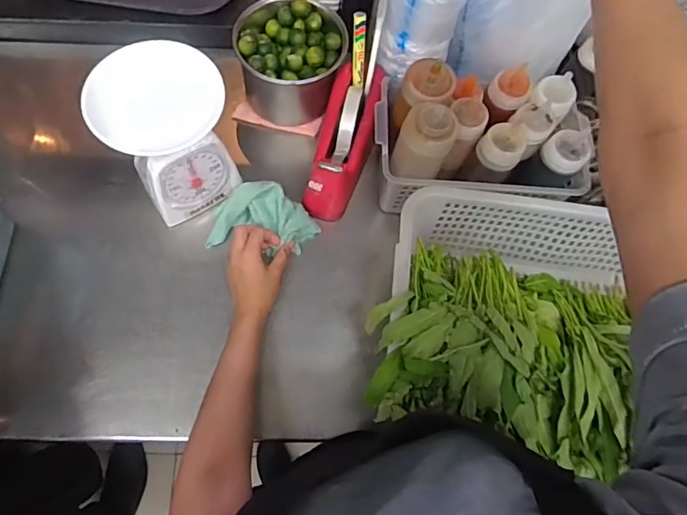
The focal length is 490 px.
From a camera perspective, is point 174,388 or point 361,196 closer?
point 174,388

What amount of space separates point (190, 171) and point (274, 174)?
239mm

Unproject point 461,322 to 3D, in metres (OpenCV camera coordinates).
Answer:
(0.121, 0.068, 0.519)

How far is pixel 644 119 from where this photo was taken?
0.340m

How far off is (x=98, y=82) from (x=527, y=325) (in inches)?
21.66

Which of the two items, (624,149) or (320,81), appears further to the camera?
(320,81)

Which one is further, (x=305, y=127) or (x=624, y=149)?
(x=305, y=127)

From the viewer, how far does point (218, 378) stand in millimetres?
511

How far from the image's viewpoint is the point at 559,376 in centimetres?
53.2

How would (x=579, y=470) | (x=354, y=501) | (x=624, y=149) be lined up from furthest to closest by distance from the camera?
(x=579, y=470), (x=624, y=149), (x=354, y=501)

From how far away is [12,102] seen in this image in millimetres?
895

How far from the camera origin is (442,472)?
0.971ft

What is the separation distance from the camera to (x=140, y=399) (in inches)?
23.10

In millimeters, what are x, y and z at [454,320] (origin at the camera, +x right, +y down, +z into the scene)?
(115, 67, 523)

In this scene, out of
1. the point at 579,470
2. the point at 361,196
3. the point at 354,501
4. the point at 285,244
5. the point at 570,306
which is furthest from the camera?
the point at 361,196

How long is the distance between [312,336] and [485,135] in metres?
0.331

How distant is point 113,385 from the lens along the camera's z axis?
58.9 centimetres

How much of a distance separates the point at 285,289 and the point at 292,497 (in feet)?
1.171

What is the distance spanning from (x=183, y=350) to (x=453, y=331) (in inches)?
13.26

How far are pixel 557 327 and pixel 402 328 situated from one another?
0.178 m

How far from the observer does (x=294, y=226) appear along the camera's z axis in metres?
0.654

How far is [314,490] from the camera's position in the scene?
0.317 metres

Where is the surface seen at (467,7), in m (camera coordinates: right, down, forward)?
(0.149, -0.307, 0.613)
